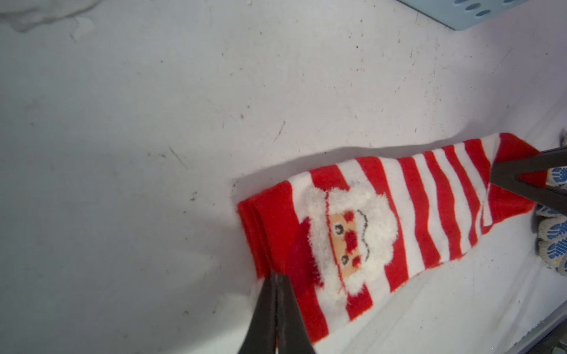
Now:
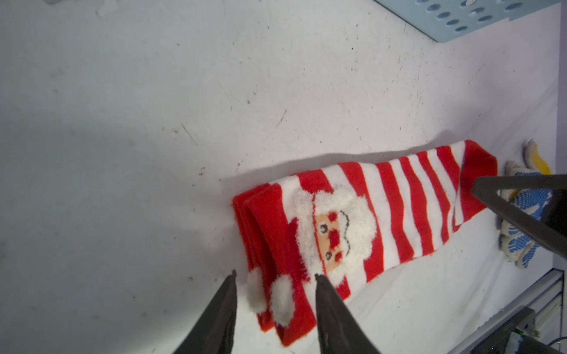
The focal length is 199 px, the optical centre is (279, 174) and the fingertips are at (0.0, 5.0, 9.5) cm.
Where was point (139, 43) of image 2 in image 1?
[118, 64]
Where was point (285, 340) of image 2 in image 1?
out of view
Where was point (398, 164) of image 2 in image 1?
[423, 159]
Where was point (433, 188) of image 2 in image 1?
[462, 186]
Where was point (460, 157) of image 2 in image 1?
[492, 151]
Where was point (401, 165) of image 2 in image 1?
[425, 161]
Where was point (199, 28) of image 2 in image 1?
[184, 41]
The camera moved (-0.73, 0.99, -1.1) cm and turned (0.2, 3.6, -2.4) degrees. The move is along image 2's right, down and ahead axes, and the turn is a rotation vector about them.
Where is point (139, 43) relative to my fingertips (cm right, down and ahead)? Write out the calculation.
Match in image 1: (118, 64)
Lens distortion: small
With the camera's turn undone = (118, 64) rotated by (-0.2, -3.6, 2.4) degrees = (102, 52)
Shift in x = 102 - 139 = -37 px
Pixels from centre = 102 - 279 = -177 px
Depth = (focal length * move right - pixels from centre * move ahead) / shift = (199 * (-0.73) - (-177) * (-1.1)) / (-37) = (-145.27 - 194.7) / (-37) = -339.97 / (-37) = 9.2 cm
Right of the camera ~ -6.5 cm
Down from the camera ~ -5.7 cm
Offset = (right, down, depth) - fingertips = (-6.5, -5.7, 9.2) - (0.0, 5.0, 9.5) = (-6.5, -10.7, -0.3) cm
Between the fingers? no
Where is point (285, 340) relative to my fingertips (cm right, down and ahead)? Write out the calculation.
Match in image 1: out of view, so can't triangulate
Depth ~ 10.1 cm
Right of the camera ~ 0.3 cm
Down from the camera ~ 7.9 cm
Offset = (right, down, depth) - fingertips = (0.3, 7.9, 10.1) - (0.0, 5.0, 9.5) = (0.3, 2.9, 0.6) cm
Between the fingers? no
